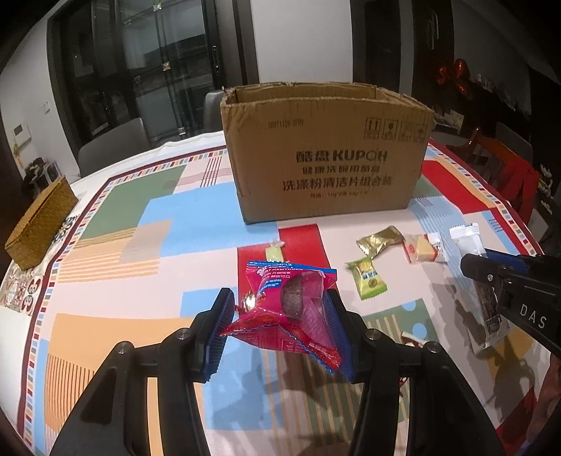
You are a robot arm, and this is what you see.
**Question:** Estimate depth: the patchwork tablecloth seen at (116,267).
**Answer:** ~23.8cm

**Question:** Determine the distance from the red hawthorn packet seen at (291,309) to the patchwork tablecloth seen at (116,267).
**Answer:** ~27.5cm

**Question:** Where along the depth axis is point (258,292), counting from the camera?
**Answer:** ~9.9cm

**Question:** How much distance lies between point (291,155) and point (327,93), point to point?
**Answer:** ~16.9cm

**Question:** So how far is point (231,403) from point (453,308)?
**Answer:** ~23.3cm

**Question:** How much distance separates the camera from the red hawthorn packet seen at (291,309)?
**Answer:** ~9.1cm

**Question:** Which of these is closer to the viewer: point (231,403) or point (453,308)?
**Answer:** point (231,403)

